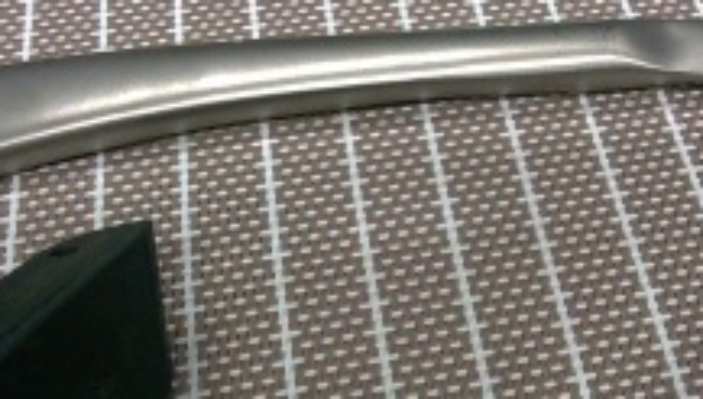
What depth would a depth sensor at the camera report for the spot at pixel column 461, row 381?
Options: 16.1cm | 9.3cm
9.3cm
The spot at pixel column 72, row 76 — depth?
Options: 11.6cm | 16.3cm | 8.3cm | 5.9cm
11.6cm
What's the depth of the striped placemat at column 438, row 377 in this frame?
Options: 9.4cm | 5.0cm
9.4cm
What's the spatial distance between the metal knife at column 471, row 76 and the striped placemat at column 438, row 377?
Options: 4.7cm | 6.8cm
4.7cm
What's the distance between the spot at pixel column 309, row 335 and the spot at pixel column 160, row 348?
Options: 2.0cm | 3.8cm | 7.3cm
2.0cm
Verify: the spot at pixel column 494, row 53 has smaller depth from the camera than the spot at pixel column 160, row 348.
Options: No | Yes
No
